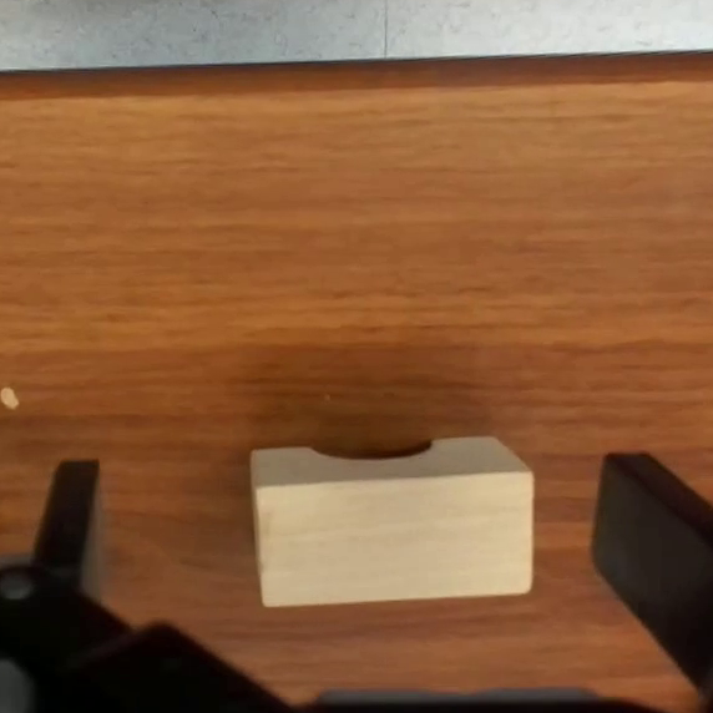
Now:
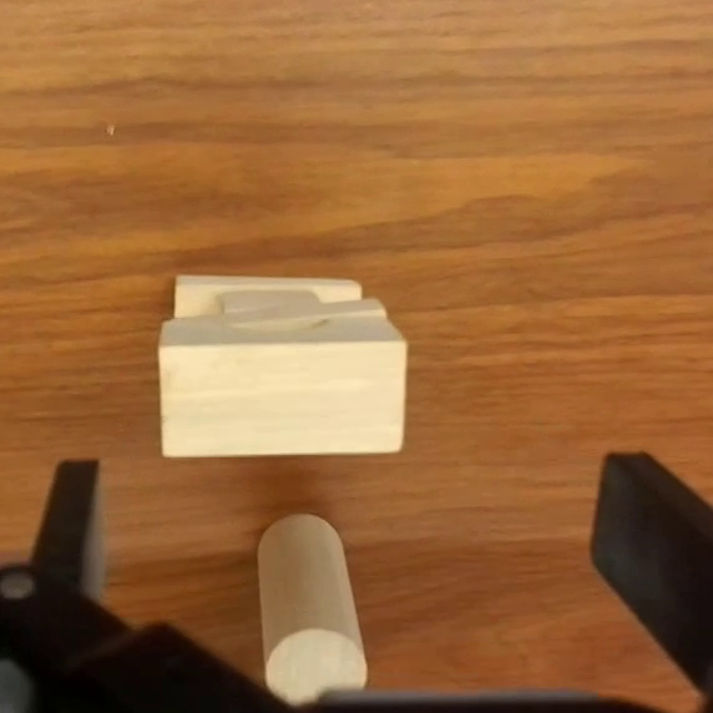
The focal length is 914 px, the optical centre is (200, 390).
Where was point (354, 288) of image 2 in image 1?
out of view
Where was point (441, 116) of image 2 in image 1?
out of view
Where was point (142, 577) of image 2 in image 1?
out of view
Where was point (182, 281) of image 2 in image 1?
out of view
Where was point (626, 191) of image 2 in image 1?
out of view
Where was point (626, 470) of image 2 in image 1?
on the gripper
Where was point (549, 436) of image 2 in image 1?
out of view
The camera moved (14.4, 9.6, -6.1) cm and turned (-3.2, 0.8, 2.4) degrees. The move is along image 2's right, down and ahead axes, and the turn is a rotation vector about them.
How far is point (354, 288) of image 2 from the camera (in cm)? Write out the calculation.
In image 1: out of view, so can't triangulate
Depth ≈ 29.6 cm
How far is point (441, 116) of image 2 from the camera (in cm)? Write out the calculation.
In image 1: out of view, so can't triangulate
Depth ≈ 29.5 cm
